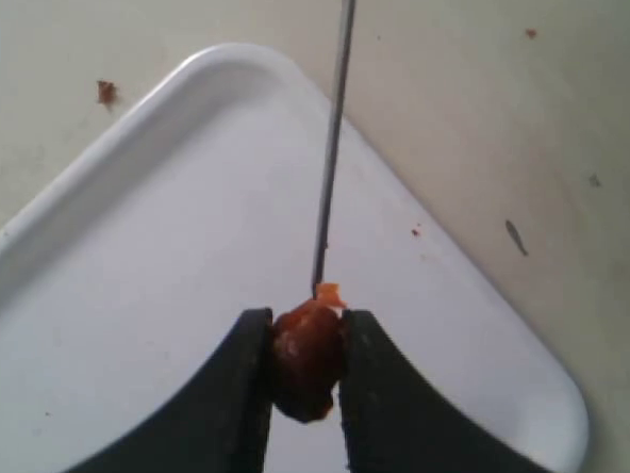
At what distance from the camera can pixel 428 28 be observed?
179 mm

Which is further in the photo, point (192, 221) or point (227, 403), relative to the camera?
point (192, 221)

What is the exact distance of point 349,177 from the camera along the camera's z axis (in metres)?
0.185

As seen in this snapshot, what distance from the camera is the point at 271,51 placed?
17.4 cm

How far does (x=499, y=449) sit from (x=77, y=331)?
17.1 centimetres

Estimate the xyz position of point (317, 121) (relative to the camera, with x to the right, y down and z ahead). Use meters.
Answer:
(0.001, -0.040, 0.182)

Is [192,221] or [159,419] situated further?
[192,221]

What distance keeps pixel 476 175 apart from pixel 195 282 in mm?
108

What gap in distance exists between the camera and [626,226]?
0.602ft

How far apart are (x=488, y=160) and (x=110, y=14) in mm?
144

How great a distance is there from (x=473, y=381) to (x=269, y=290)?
0.260ft

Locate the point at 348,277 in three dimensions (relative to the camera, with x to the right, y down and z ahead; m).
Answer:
(0.012, 0.015, 0.189)

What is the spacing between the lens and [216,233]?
0.624 ft

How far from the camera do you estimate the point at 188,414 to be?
0.076 m

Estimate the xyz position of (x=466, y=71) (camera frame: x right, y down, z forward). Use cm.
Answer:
(5.2, -5.7, 18.0)

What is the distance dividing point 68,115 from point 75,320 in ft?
0.248

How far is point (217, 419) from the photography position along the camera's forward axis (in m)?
0.075

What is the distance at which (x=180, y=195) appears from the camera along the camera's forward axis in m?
0.189

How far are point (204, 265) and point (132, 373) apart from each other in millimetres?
49

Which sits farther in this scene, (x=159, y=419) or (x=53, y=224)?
(x=53, y=224)

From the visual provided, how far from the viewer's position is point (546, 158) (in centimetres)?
18.2
